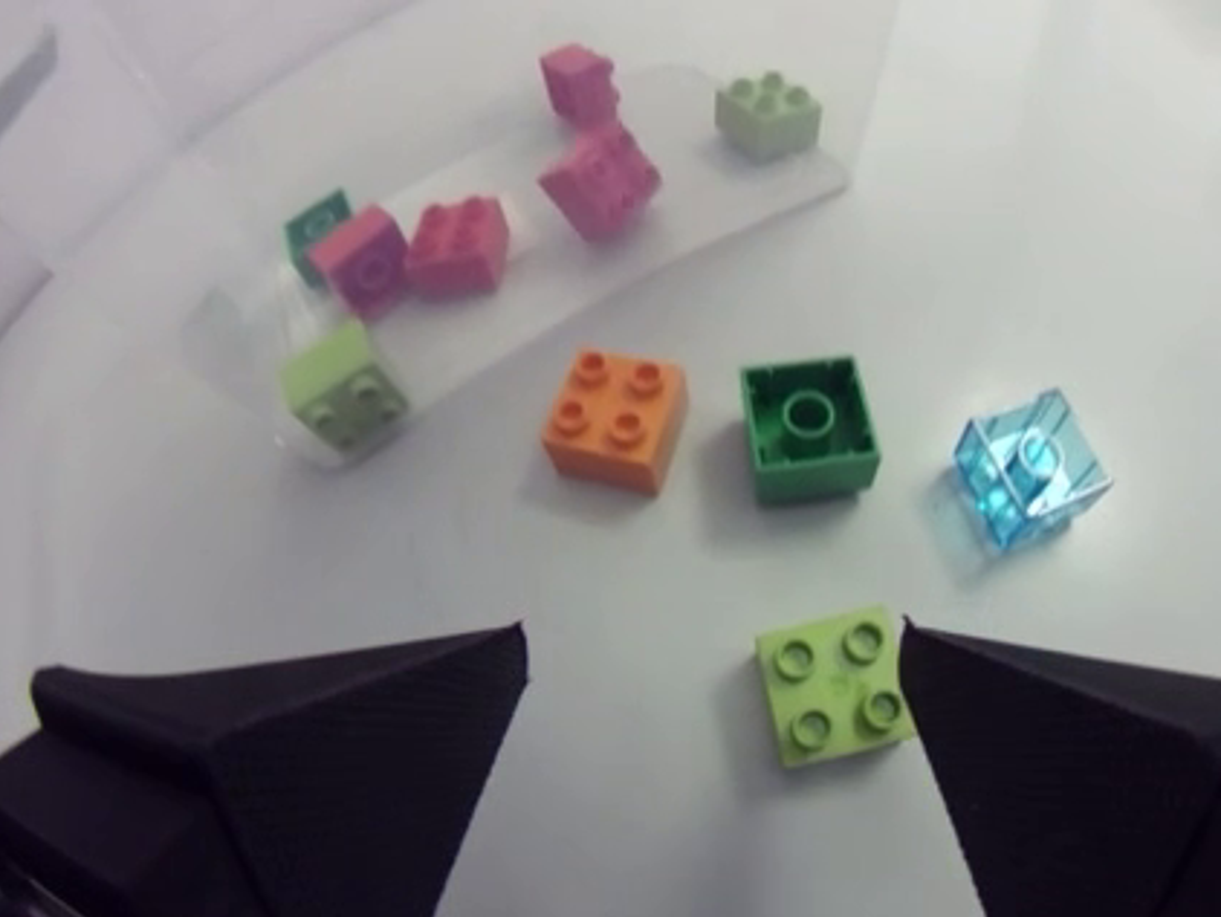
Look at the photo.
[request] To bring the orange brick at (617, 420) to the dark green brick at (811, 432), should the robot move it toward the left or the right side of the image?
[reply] Right
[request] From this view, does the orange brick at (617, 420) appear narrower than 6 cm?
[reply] Yes
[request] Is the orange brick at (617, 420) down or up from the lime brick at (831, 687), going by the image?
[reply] Up
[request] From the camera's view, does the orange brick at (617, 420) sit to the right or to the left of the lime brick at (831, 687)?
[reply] Left
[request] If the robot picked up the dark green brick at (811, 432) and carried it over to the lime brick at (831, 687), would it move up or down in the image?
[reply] Down
